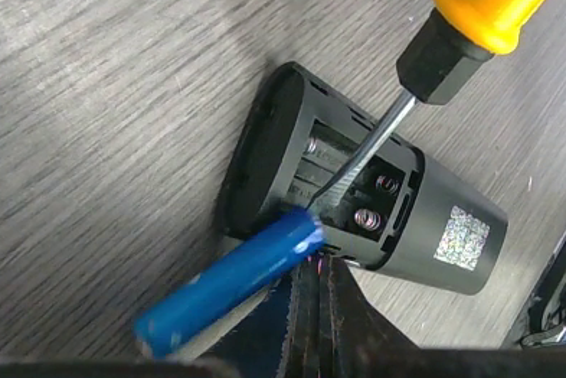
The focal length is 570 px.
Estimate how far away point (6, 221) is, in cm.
8.8
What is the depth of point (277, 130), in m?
0.123
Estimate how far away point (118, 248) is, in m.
0.106
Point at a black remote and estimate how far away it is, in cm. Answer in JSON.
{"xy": [363, 199], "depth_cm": 15.1}
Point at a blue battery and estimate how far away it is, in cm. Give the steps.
Location: (234, 280)
Endpoints: (141, 345), (317, 220)
Size in pixels = sqrt((317 - 141)^2 + (345 - 220)^2) = 216 px
Actual size ≈ 4.3 cm
Depth = focal length * actual size / size in pixels = 570 * 4.3 / 216 = 11.3 cm
